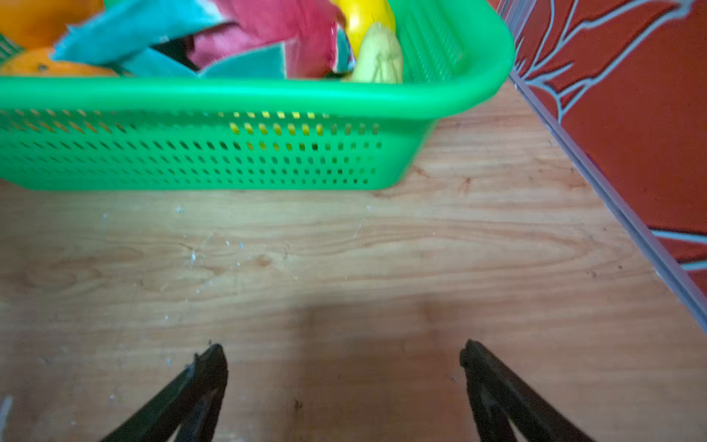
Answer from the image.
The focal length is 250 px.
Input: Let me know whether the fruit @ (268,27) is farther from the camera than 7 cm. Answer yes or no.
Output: Yes.
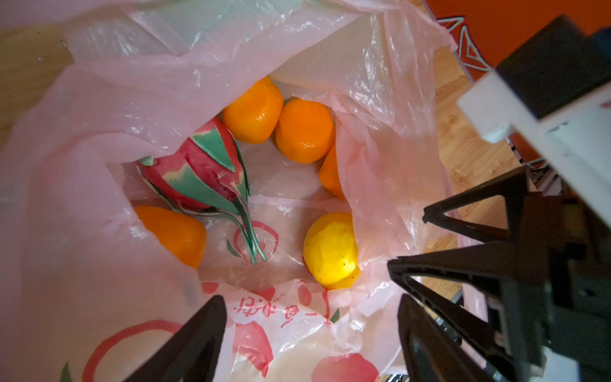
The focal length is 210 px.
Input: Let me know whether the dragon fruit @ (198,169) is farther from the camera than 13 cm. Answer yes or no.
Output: Yes.
